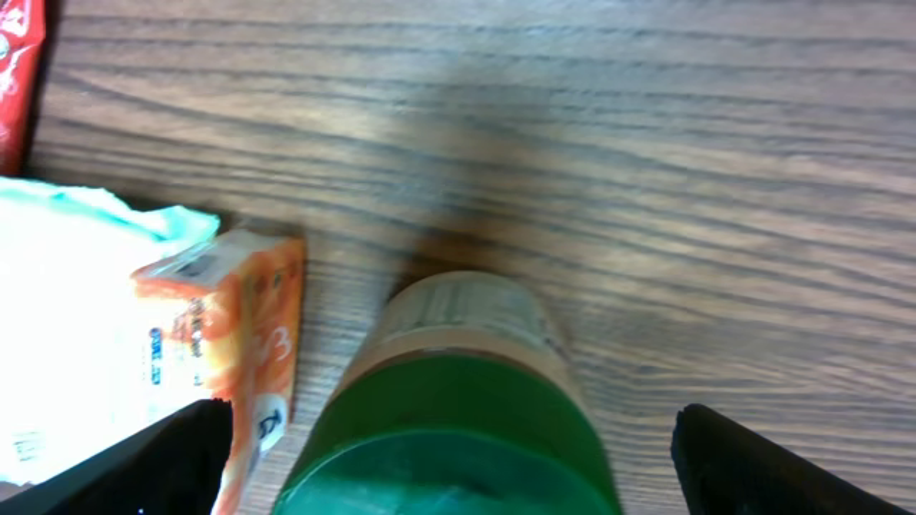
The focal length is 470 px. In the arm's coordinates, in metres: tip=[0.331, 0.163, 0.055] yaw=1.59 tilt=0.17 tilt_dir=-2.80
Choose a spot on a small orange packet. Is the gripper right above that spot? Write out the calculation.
Small orange packet: at (218, 293)
Going straight down, the gripper lands at: (453, 426)
Error right in the image ≈ -0.056 m
Error up in the image ≈ 0.021 m
Image right, in the arm's axes = (cos(yaw), sin(yaw)) = (cos(1.59), sin(1.59)) = (-0.019, 1.000)
Image up, in the arm's axes = (-sin(yaw), cos(yaw)) = (-1.000, -0.019)
Move = error right × image right + error up × image up = -0.056 × (-0.019, 1.000) + 0.021 × (-1.000, -0.019) = (-0.020, -0.056) m
New position = tip + move = (0.331, 0.163) + (-0.020, -0.056) = (0.311, 0.107) m
Length of the move = √((-0.020)² + (-0.056)²) = 0.059 m
Lined up (within 0.02 m)? 0.059 ≥ 0.02, so no
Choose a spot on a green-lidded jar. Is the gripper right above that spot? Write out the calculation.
Green-lidded jar: at (452, 434)
Going straight down, the gripper lands at: (453, 426)
Error right in the image ≈ 0.001 m
Error up in the image ≈ 0.012 m
Image right, in the arm's axes = (cos(yaw), sin(yaw)) = (cos(1.59), sin(1.59)) = (-0.019, 1.000)
Image up, in the arm's axes = (-sin(yaw), cos(yaw)) = (-1.000, -0.019)
Move = error right × image right + error up × image up = 0.001 × (-0.019, 1.000) + 0.012 × (-1.000, -0.019) = (-0.012, 0.001) m
New position = tip + move = (0.331, 0.163) + (-0.012, 0.001) = (0.319, 0.164) m
Length of the move = √((-0.012)² + 0.001²) = 0.012 m
Lined up (within 0.02 m)? 0.012 < 0.02, so yes
